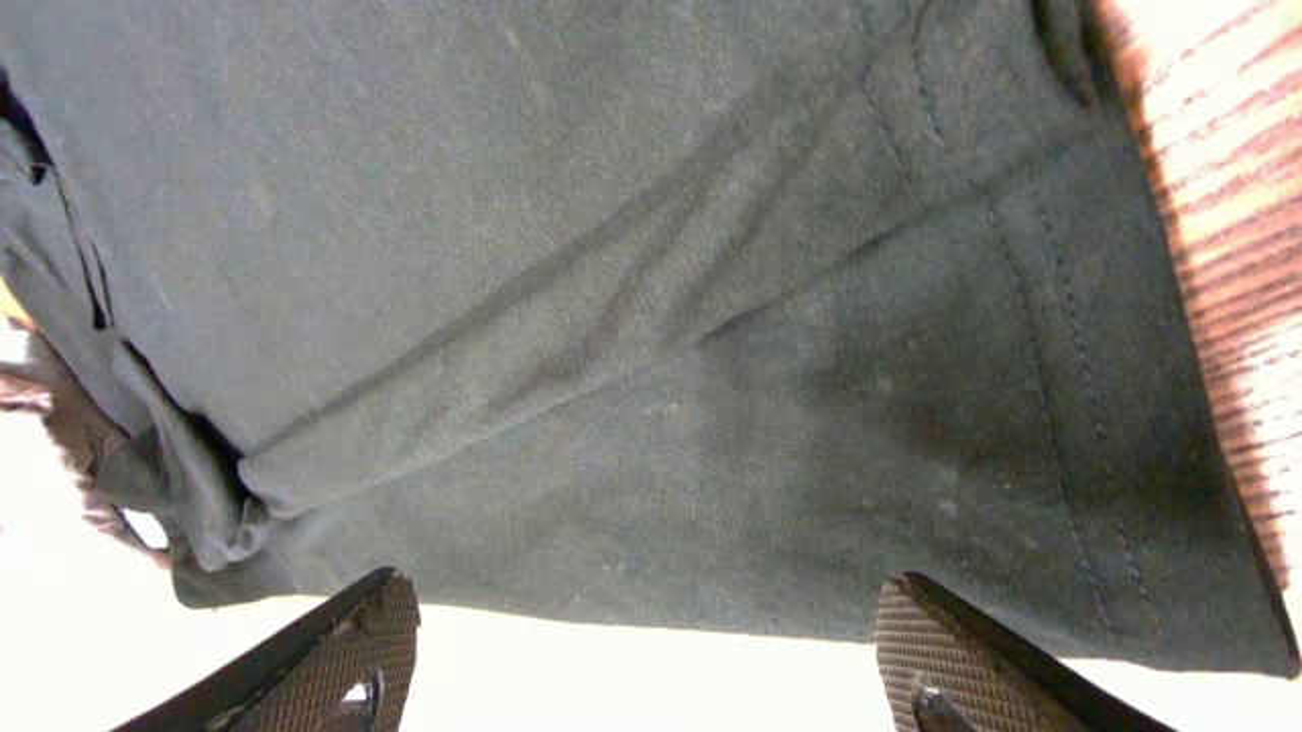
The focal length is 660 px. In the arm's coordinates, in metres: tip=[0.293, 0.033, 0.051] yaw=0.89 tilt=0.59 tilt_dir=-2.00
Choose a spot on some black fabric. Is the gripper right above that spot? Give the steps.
Black fabric: at (635, 306)
Going straight down, the gripper lands at: (806, 397)
Offset right in the picture ≈ -0.043 m
Offset up in the picture ≈ 0.009 m
Picture right, in the arm's axes = (cos(yaw), sin(yaw)) = (cos(0.89), sin(0.89)) = (0.629, 0.777)
Picture up, in the arm's axes = (-sin(yaw), cos(yaw)) = (-0.777, 0.629)
Move = offset right × picture right + offset up × picture up = -0.043 × (0.629, 0.777) + 0.009 × (-0.777, 0.629) = (-0.034, -0.028) m
Goal = tip + move = (0.293, 0.033) + (-0.034, -0.028) = (0.259, 0.005) m
Distance to move = √((-0.034)² + (-0.028)²) = 0.044 m
Lined up (within 0.02 m)? 0.044 ≥ 0.02, so no
